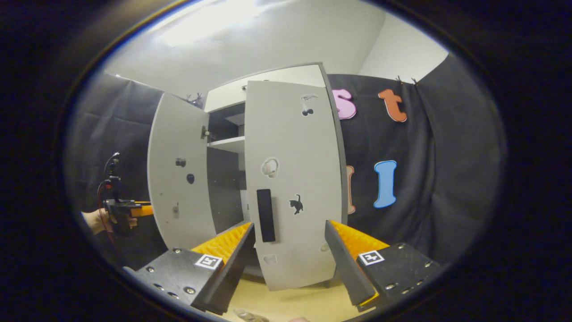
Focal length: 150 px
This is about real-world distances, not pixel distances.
> If I drew a straight line from the spot at pixel column 169, row 214 to the spot at pixel column 402, row 213, how long would it be?
1197 millimetres
> I'd like the distance from the camera to the spot at pixel column 169, row 214.
302 millimetres
> Taking depth into account, what's the distance between the spot at pixel column 254, row 57 and the spot at pixel column 371, row 140?
1992 millimetres
